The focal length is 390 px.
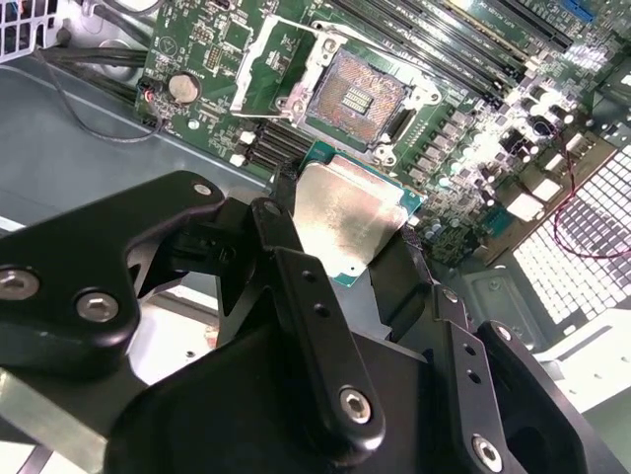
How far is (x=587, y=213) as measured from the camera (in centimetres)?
26.2

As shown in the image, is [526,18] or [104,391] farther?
[526,18]

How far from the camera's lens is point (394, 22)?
24.7 centimetres

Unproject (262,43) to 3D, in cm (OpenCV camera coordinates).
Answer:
(-2.8, -10.3, 21.1)

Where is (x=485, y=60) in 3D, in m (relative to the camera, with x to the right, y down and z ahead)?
(0.115, -0.116, 0.258)

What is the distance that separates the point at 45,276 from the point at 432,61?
0.866 ft

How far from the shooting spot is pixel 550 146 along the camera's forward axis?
29.3 cm

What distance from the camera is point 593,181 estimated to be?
268 mm

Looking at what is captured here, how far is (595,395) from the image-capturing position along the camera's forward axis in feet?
1.70

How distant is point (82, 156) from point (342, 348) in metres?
0.23

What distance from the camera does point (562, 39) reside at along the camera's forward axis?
9.61 inches

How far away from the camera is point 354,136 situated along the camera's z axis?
29.3cm

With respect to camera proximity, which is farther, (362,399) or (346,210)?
(346,210)

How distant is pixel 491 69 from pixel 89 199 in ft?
0.87

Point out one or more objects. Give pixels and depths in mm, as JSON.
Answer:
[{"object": "cpu cover", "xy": [281, 64], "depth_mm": 267}]

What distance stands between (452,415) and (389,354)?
0.066ft

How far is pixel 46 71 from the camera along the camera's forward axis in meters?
0.27

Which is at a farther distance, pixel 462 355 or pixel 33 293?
pixel 462 355
